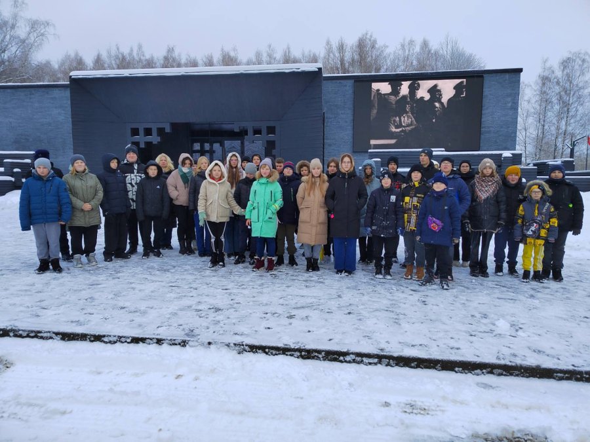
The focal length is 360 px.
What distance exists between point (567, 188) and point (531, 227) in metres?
0.89

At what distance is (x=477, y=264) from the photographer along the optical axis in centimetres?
580

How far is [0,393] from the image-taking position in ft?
8.75

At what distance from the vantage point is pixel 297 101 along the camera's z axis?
11.5m

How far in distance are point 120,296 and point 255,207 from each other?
2316 mm

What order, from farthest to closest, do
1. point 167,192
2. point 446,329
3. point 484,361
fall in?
point 167,192 → point 446,329 → point 484,361

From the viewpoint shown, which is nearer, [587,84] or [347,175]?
[347,175]

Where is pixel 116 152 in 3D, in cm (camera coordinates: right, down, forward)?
(-612, -236, 1249)

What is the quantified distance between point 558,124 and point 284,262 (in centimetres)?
3710

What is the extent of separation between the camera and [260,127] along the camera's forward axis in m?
12.5

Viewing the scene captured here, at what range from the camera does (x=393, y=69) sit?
4219 centimetres

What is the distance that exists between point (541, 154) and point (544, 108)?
13.8 feet

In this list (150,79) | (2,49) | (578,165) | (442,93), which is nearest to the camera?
(150,79)

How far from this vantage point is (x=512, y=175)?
227 inches

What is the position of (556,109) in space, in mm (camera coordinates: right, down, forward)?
(23923, -10240, 33312)

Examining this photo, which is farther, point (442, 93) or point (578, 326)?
point (442, 93)

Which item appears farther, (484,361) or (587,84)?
(587,84)

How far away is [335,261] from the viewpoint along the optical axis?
5734 millimetres

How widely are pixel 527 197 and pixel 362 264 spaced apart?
277 centimetres

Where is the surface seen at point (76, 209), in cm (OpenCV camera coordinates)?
(-352, -19, 588)

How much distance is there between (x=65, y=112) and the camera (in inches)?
657

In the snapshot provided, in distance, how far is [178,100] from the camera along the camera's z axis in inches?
468

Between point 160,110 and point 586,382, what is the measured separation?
41.6 ft
